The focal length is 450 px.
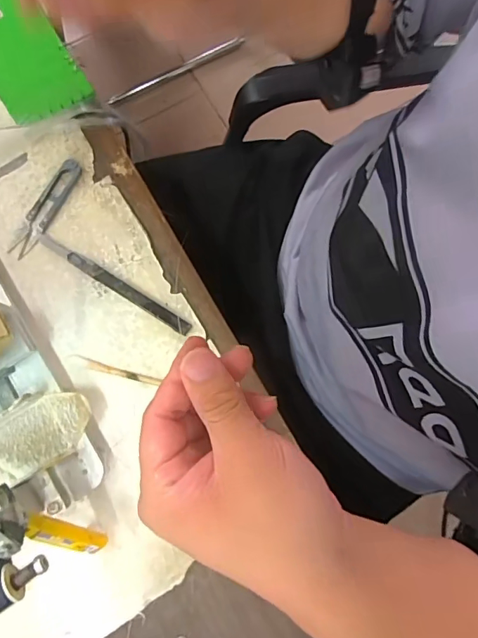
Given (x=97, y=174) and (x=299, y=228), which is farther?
(x=299, y=228)

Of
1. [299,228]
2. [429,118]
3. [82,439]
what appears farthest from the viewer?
[299,228]

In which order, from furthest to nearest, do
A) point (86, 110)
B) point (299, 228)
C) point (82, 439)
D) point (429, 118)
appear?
point (299, 228), point (86, 110), point (82, 439), point (429, 118)

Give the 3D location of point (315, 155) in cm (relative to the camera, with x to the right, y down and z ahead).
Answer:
(8.9, -19.9, 52.9)

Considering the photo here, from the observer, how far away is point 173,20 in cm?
20.2

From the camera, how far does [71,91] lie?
402 millimetres

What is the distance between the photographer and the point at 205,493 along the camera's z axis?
0.21 meters

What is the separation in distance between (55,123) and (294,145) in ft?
0.92

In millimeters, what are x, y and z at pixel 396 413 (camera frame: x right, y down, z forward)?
(119, 69, 370)

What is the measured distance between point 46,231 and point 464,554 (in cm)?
39.2

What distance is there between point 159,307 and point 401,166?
220 millimetres

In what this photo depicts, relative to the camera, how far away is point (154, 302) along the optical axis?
0.40 meters

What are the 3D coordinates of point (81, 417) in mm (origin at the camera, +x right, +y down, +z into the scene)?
(-126, 74, 358)

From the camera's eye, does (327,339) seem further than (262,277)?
No

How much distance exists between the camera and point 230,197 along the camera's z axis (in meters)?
0.53

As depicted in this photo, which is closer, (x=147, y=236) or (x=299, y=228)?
(x=147, y=236)

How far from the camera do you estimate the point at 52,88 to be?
397 mm

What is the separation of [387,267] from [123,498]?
0.28 meters

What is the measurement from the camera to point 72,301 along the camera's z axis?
1.294ft

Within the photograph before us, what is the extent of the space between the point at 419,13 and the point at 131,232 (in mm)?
283

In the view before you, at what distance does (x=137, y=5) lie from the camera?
0.18m

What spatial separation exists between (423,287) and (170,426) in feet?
0.62

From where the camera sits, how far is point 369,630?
0.24 metres
